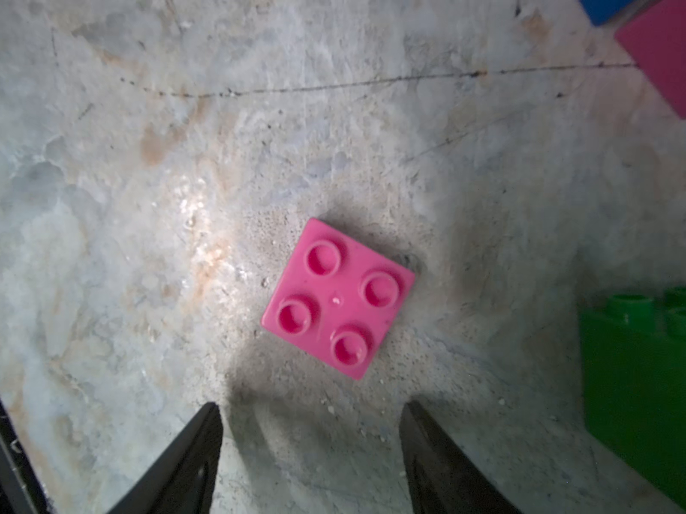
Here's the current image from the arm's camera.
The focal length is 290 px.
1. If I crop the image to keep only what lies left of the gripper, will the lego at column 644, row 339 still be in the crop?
no
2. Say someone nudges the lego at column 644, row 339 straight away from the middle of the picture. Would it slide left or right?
right
